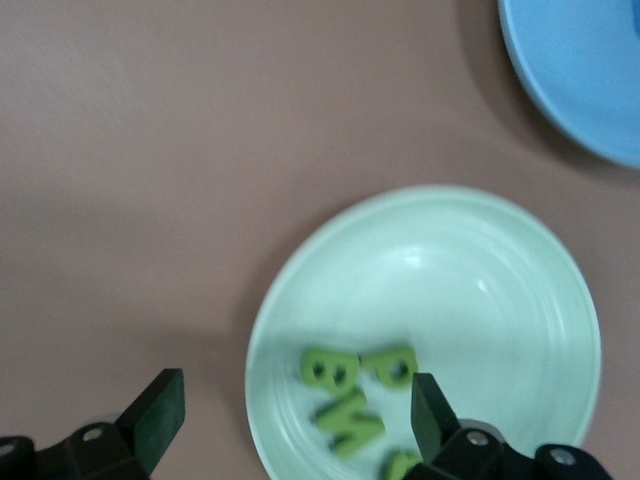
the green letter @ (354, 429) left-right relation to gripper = right
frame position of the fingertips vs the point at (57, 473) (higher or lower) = higher
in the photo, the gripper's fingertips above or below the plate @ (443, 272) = below
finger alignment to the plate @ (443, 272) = right by 0.079m, up by 0.041m
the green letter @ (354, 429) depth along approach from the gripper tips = 0.049m
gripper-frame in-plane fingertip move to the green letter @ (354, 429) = right by 0.028m, down by 0.047m
